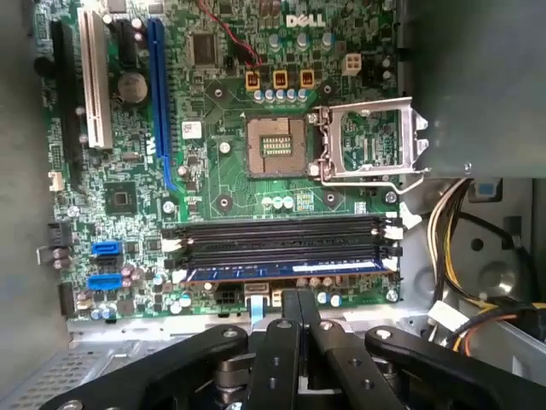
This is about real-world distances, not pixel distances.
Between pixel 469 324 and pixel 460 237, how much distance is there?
0.069 meters

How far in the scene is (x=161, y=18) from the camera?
22.6cm

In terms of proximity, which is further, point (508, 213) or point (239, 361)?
point (508, 213)

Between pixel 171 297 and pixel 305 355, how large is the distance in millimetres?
150

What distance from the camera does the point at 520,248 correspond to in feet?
0.842

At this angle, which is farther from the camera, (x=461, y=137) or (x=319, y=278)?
(x=319, y=278)

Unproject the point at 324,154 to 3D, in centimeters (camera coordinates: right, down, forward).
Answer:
(3.5, -3.8, 23.2)

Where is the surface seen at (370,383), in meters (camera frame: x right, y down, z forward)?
(0.023, 0.042, 0.080)

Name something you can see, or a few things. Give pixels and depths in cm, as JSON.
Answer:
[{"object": "bare CPU socket", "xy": [277, 146], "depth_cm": 23.5}, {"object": "ram", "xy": [282, 268], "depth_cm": 22.7}]

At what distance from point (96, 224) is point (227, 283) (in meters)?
0.101

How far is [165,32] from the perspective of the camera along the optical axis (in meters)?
0.227

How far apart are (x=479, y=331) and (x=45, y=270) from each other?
0.299 metres

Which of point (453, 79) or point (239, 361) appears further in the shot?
point (453, 79)

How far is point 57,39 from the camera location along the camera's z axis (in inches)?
8.64

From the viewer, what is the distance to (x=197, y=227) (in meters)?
0.233

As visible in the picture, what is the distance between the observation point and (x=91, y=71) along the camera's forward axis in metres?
0.216

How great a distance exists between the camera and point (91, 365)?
0.221 m

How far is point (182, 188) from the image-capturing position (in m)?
0.236
